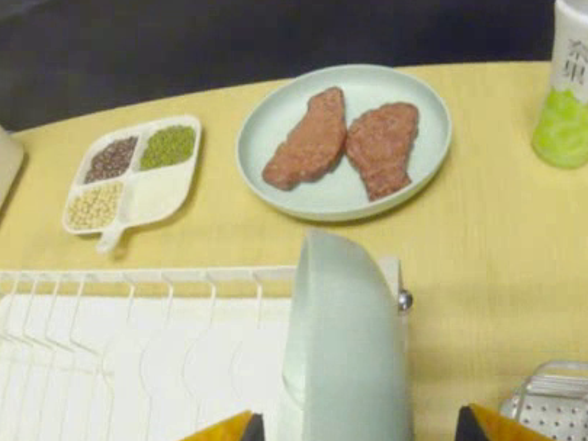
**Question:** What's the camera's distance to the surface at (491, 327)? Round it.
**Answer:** about 31 centimeters

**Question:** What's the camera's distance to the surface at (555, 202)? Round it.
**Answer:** about 36 centimeters

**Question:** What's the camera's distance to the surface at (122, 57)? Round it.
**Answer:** about 64 centimeters

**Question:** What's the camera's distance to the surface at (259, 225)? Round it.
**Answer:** about 44 centimeters

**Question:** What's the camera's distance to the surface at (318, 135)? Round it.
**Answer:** about 48 centimeters

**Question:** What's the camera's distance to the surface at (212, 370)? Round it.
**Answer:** about 35 centimeters

